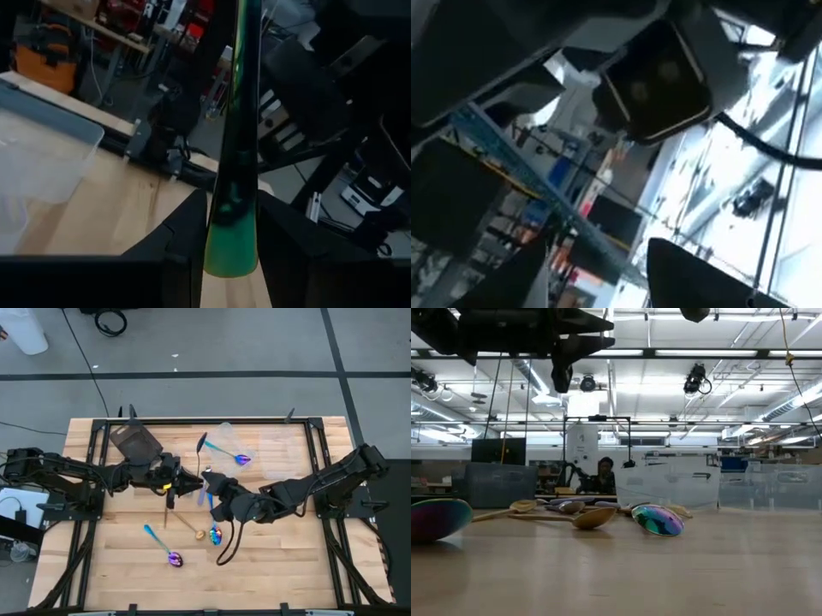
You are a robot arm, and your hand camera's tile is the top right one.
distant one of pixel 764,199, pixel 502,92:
pixel 764,199
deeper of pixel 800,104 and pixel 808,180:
pixel 800,104
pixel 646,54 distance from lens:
0.19 metres
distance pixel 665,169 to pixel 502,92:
4.24 metres
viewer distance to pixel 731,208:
4.17 metres
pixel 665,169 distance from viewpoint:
4.35 metres
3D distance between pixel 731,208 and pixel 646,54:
4.16 metres
